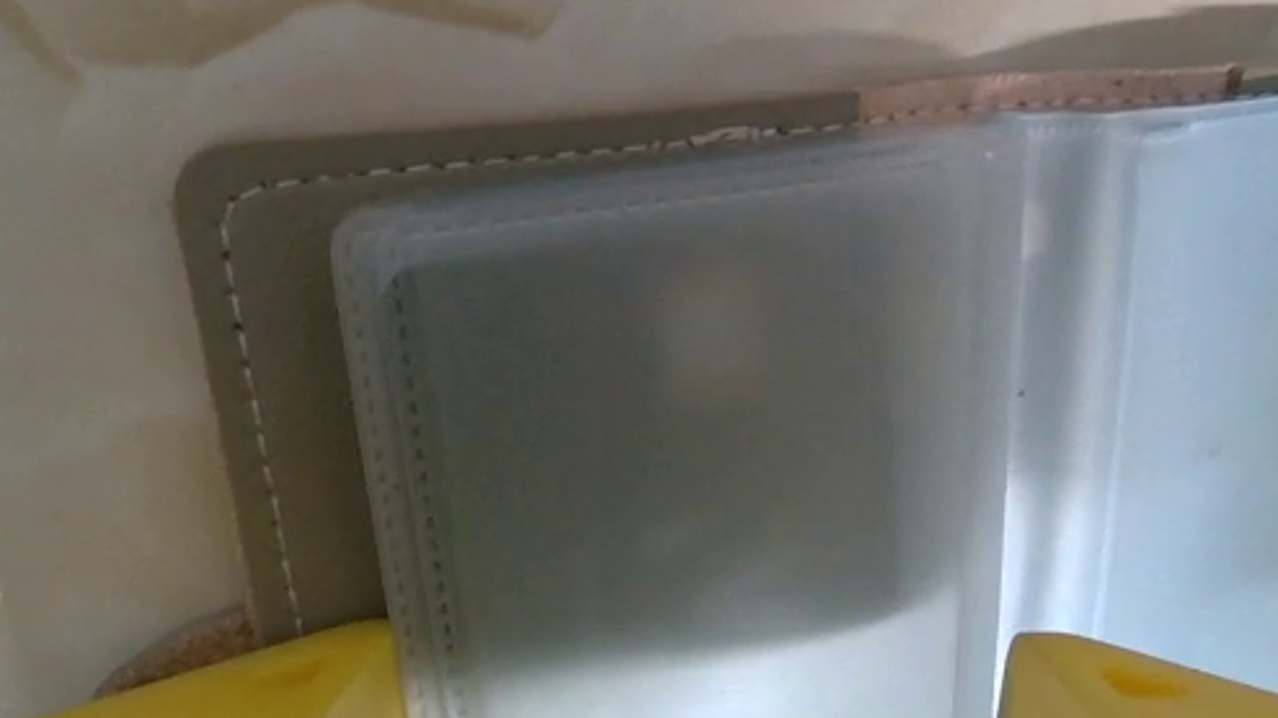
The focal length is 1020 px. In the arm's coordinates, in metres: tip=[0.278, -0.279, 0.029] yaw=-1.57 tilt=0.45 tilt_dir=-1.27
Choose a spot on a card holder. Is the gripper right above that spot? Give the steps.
Card holder: pixel (721, 427)
Going straight down, the gripper lands at: (687, 633)
Gap right in the image: about 0.003 m
Gap up in the image: about 0.022 m
Image right, in the arm's axes = (cos(yaw), sin(yaw)) = (cos(-1.57), sin(-1.57)) = (0.001, -1.000)
Image up, in the arm's axes = (-sin(yaw), cos(yaw)) = (1.000, 0.001)
Move = gap right * image right + gap up * image up = 0.003 * (0.001, -1.000) + 0.022 * (1.000, 0.001) = (0.022, -0.003) m
Target = tip + move = (0.278, -0.279) + (0.022, -0.003) = (0.300, -0.282) m
Distance to move = sqrt(0.022^2 + (-0.003)^2) = 0.022 m
Lined up (within 0.02 m)? 0.022 >= 0.02, so no
